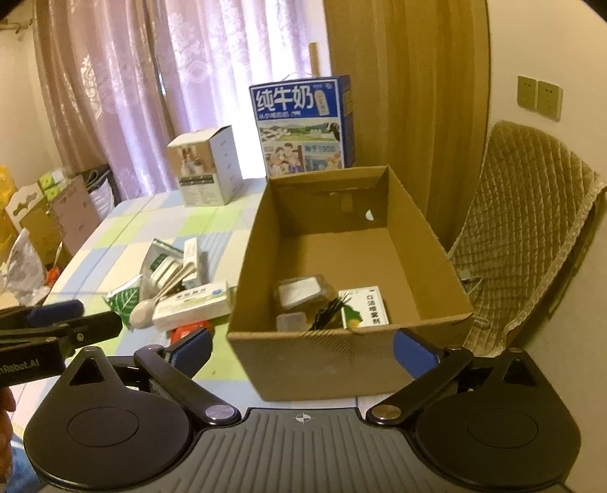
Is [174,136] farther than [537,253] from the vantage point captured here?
Yes

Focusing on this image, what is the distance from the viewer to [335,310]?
14.10 inches

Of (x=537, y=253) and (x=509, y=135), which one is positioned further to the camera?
(x=509, y=135)

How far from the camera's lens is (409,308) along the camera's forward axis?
380 millimetres

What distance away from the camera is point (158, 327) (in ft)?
1.241

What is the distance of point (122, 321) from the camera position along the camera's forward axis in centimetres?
40.9

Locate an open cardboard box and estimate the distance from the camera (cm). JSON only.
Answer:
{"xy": [417, 228], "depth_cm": 34.3}

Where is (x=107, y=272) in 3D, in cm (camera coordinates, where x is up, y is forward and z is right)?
(-2.1, 54.3, -44.6)

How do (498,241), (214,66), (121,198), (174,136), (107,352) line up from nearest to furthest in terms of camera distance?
(107,352) → (498,241) → (214,66) → (174,136) → (121,198)

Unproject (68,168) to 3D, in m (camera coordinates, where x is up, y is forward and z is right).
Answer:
(0.546, 1.149, -1.340)

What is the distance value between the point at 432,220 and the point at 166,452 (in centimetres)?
102.3

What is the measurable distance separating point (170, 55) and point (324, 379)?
1659mm

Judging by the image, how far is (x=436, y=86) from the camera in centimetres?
62.7

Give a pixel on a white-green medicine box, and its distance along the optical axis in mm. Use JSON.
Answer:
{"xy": [364, 307], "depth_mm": 354}

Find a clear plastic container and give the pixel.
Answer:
[300,294]

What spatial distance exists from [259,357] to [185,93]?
156.5cm

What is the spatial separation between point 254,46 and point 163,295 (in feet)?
4.561

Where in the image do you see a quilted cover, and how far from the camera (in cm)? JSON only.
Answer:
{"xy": [531, 228], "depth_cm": 50.8}

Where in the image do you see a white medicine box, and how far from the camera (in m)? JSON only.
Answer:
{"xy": [194, 307], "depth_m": 0.383}

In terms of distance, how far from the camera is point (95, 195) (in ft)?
4.270

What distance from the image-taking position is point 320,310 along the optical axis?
361 mm

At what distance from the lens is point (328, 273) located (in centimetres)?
45.7
